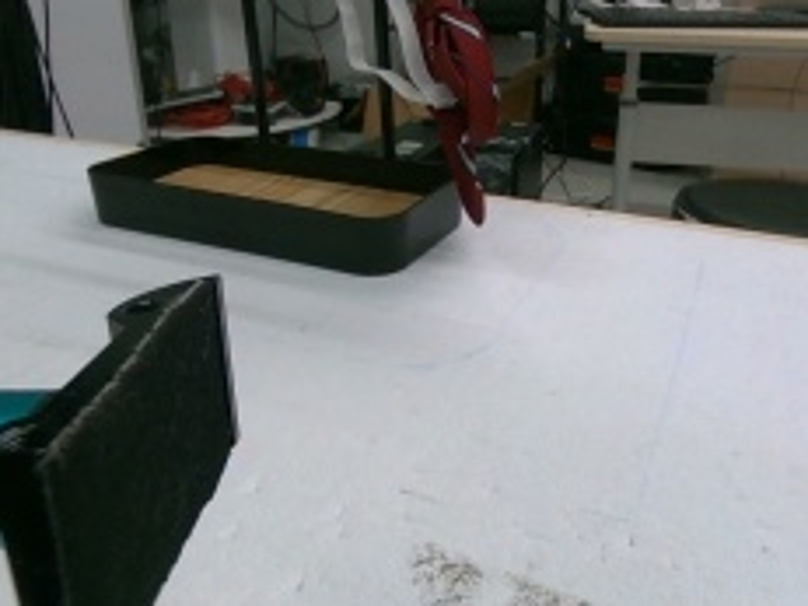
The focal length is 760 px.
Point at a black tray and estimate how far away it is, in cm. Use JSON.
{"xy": [369, 243], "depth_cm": 36.0}
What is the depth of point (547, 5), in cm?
301.4
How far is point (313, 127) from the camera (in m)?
3.05
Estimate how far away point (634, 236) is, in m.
0.42
